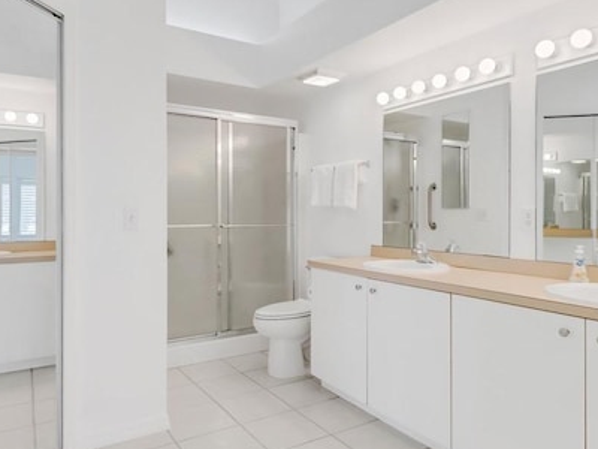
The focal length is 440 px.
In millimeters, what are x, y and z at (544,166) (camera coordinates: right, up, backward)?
(1231, 285, -2233)

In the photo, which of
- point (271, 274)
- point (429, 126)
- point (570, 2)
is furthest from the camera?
point (271, 274)

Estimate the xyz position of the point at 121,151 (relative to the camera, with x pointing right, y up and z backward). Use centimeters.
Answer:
(-87, 35, -216)

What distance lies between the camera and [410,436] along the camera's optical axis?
215cm

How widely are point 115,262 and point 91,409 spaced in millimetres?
714

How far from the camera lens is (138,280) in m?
2.20

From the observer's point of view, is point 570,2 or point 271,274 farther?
point 271,274

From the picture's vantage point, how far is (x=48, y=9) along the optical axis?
197 cm

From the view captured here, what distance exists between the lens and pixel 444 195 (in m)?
2.75

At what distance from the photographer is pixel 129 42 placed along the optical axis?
2190mm

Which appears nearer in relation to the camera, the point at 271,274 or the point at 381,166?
the point at 381,166

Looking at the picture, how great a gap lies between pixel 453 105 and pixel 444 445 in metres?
1.89

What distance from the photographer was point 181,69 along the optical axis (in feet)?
10.5

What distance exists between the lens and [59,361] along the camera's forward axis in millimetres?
2009

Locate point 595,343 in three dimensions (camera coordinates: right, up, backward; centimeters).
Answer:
(96, -39, -143)

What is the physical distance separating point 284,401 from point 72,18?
2.33 meters

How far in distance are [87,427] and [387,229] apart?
2198 mm

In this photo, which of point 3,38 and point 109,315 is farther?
point 109,315

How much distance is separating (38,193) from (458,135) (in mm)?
2285

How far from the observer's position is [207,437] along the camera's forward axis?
2.20 metres

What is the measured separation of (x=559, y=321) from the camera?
1.53 meters

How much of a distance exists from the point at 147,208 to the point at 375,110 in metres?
1.82

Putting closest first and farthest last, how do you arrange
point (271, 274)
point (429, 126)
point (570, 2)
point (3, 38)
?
point (3, 38) → point (570, 2) → point (429, 126) → point (271, 274)
